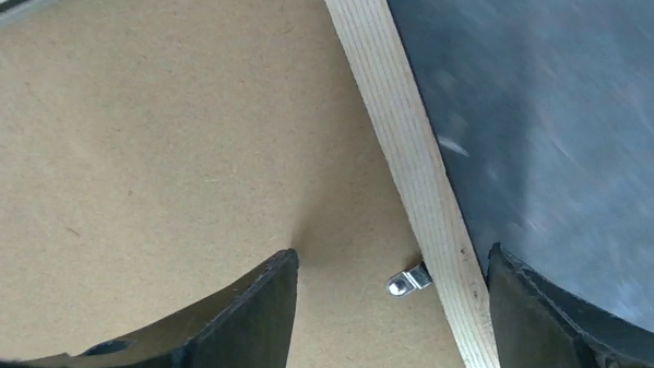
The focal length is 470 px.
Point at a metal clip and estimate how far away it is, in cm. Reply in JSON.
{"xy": [413, 280], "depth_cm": 16.6}
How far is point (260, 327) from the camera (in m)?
0.107
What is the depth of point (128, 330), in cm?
17.9
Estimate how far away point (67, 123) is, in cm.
15.4
